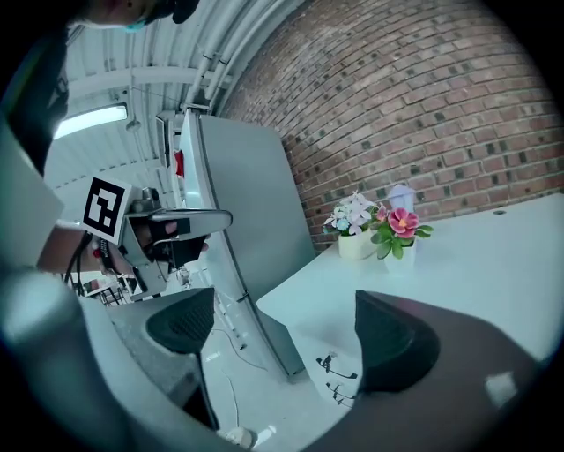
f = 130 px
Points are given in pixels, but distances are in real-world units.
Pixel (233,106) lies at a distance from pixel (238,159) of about 48.4 in.
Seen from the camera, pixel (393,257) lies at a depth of 8.4 in.
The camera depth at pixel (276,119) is 32.8 in.
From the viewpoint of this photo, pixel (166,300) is 2.0 in away.
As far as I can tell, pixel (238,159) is 22.2 in from the camera.
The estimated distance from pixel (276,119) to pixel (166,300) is 44.2 in.
